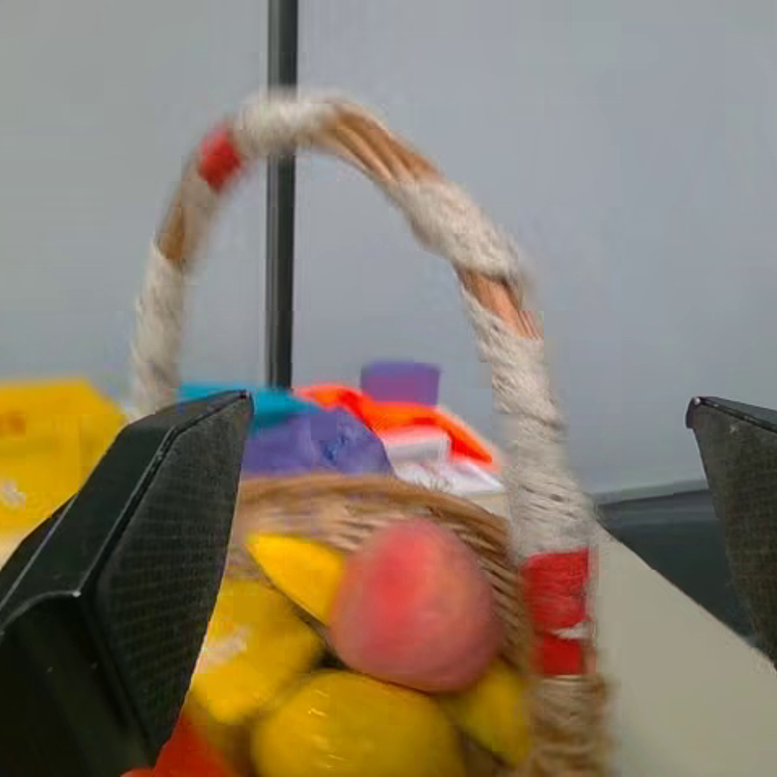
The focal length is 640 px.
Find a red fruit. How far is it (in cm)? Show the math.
Position in the image: (416, 624)
Edges: (397, 683), (448, 529)
Span in pixels = √((448 − 397)² + (683 − 529)²) = 162 px
Actual span ≈ 6.0 cm
Depth = focal length × actual span / span in pixels = 640 × 6.0 / 162 = 23.7 cm
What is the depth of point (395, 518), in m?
0.292
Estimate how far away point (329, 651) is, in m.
0.267
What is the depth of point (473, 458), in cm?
61.5
